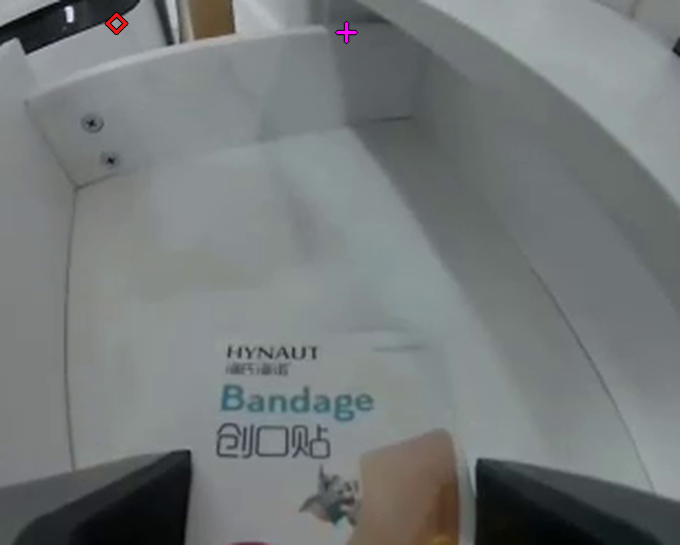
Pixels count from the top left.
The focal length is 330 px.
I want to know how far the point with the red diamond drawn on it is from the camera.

About 672 mm

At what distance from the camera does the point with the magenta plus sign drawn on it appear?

About 204 mm

